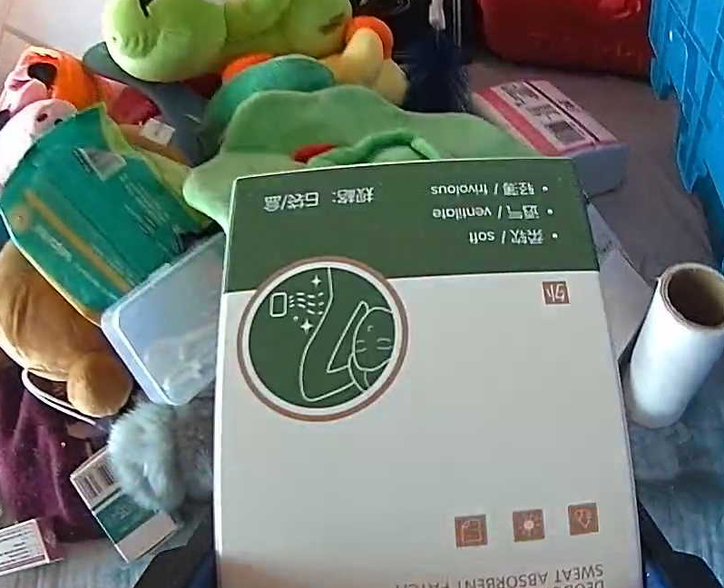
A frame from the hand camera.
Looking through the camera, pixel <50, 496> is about 28.3 centimetres away.
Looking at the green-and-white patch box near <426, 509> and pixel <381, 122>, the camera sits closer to the green-and-white patch box near <426, 509>.
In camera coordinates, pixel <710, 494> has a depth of 25.6 centimetres.
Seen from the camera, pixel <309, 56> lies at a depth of 41.4 centimetres.
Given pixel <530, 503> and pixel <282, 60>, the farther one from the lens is pixel <282, 60>.
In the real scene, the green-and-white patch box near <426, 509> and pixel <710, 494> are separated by 26.5 centimetres, point to point.
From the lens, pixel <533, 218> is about 10.5 centimetres away.
